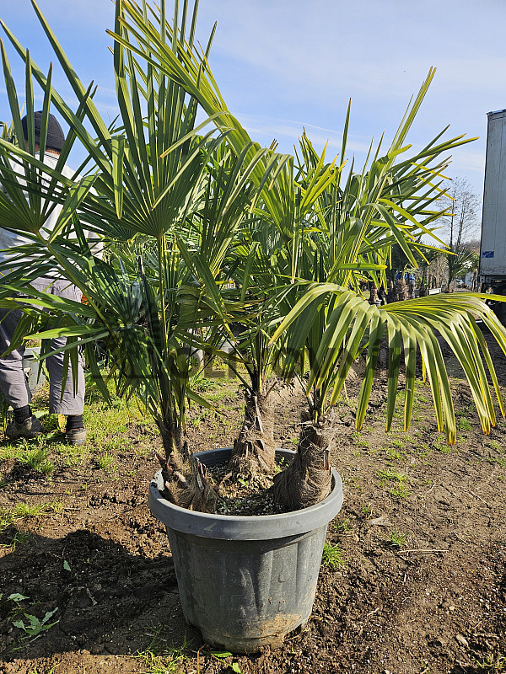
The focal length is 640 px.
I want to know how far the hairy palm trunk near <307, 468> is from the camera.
The camera is 1.75 m from the hairy palm trunk near <307, 468>.

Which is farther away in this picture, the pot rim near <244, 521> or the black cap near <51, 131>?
Farther: the black cap

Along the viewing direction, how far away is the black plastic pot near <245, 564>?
Close to 1.67 m.

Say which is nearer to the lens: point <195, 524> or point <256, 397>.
It looks like point <195, 524> is nearer.

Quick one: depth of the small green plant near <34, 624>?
Its depth is about 1.84 m.

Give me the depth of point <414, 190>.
I'd say 1.79 m.

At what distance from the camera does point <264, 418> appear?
Roughly 2.18 m from the viewpoint.

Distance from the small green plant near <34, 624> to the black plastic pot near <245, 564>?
approx 0.67 m

